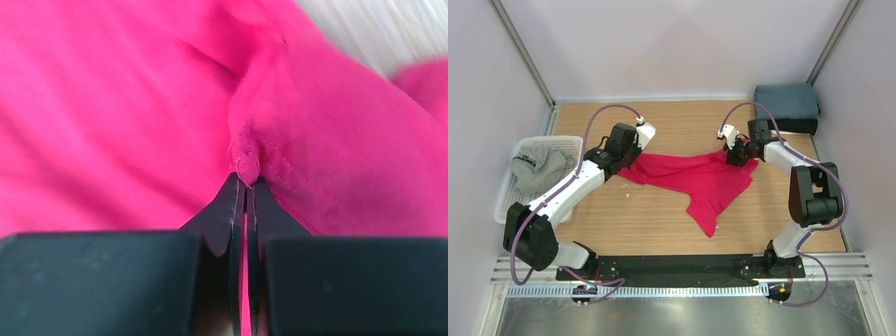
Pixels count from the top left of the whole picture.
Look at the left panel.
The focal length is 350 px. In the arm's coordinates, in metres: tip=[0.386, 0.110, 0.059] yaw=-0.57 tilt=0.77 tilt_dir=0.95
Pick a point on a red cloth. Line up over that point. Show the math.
Red cloth: at (101, 60)
Spot straight below the gripper: (243, 164)
Error right in the image: about -0.075 m
Error up in the image: about 0.055 m
Image right, in the arm's axes = (cos(yaw), sin(yaw)) = (cos(-0.57), sin(-0.57)) = (0.842, -0.540)
Image up, in the arm's axes = (-sin(yaw), cos(yaw)) = (0.540, 0.842)
Move = error right * image right + error up * image up = -0.075 * (0.842, -0.540) + 0.055 * (0.540, 0.842) = (-0.033, 0.087) m
New position = tip + move = (0.386, 0.110) + (-0.033, 0.087) = (0.353, 0.197) m
Length of the move = sqrt((-0.033)^2 + 0.087^2) = 0.093 m
Lined up to begin with (within 0.02 m)? 0.093 >= 0.02, so no
